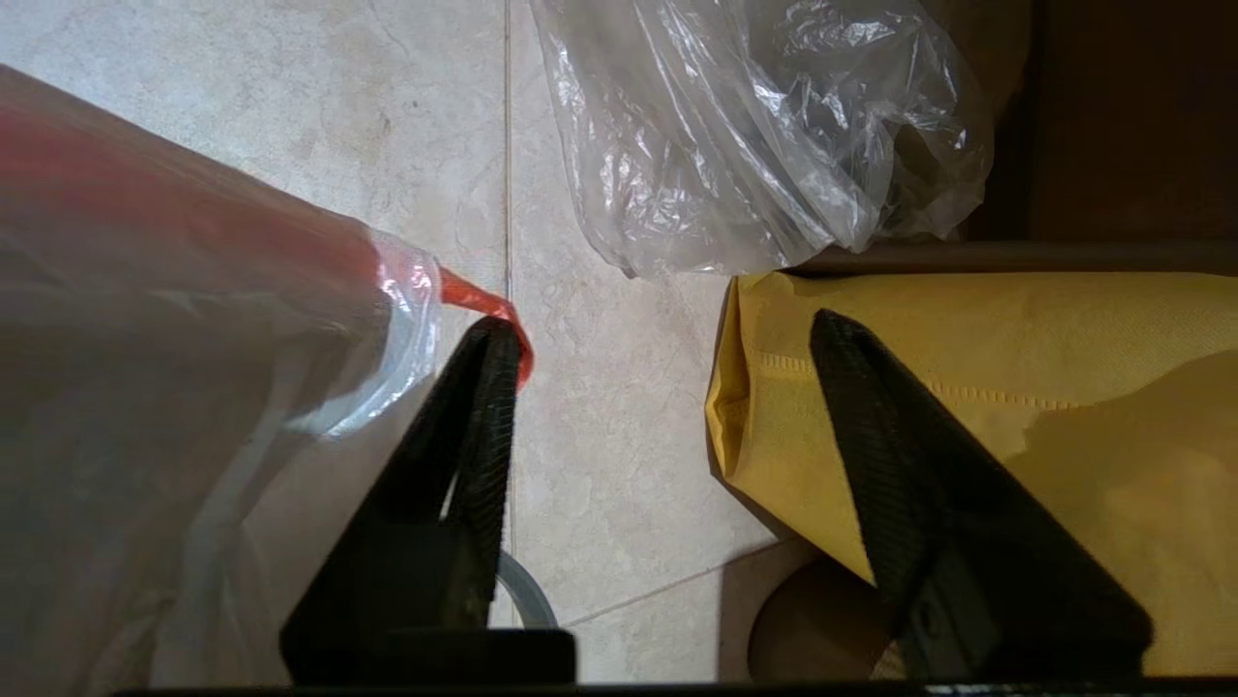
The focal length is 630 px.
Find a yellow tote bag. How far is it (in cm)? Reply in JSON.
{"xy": [1076, 364], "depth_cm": 28.9}
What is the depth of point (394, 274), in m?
0.289
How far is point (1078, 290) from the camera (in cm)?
29.3
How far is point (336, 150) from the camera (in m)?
0.285
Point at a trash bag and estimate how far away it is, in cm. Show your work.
Location: (776, 122)
Endpoints: (562, 137), (991, 137)
Apparent span = 991 − 562 = 429 px
Real span ≈ 24.9 cm
Depth = focal length × real span / apparent span = 630 × 24.9 / 429 = 36.6 cm
